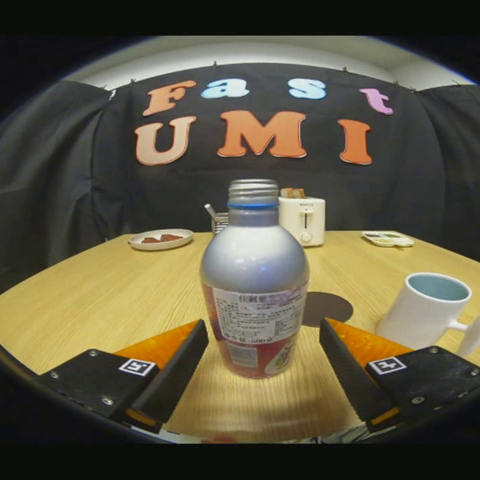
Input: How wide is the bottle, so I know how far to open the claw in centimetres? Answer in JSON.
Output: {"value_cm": 5.9}
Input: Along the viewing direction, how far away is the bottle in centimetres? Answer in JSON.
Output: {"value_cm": 10.7}
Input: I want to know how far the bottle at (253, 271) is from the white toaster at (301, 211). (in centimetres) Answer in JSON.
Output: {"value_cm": 43.8}
